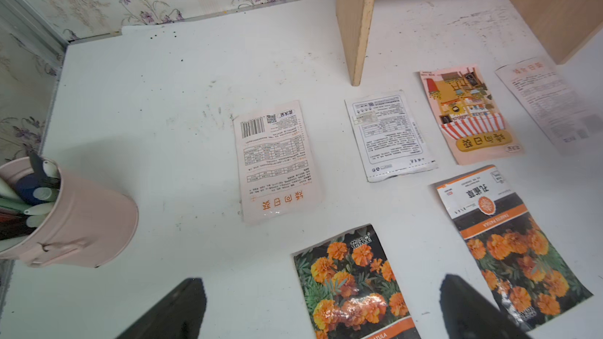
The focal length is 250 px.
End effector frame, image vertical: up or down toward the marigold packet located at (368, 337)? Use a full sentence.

As shown by the wrist cam, the gripper reaches the marigold packet located at (368, 337) in aim by moving down.

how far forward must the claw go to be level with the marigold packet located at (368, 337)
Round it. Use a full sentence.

The along-axis distance from the fingertips to the marigold packet located at (368, 337) works out to 4 inches.

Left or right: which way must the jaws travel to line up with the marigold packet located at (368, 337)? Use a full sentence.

The marigold packet located at (368, 337) is positioned to the gripper's right.

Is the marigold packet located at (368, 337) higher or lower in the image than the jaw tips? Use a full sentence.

The marigold packet located at (368, 337) is lower in the image.

